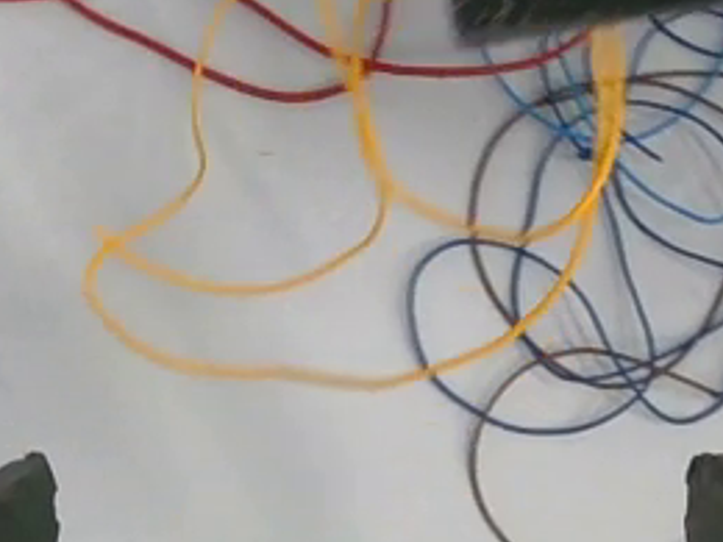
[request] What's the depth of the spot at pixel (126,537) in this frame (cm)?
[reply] 34.2 cm
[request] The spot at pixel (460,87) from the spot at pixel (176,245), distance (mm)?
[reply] 116 mm
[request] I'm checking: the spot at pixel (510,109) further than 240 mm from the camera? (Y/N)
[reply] Y
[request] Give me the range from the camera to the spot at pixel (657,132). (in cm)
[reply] 40.3 cm
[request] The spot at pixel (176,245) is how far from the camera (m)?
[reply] 0.362 m
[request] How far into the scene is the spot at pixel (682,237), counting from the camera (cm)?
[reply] 39.9 cm
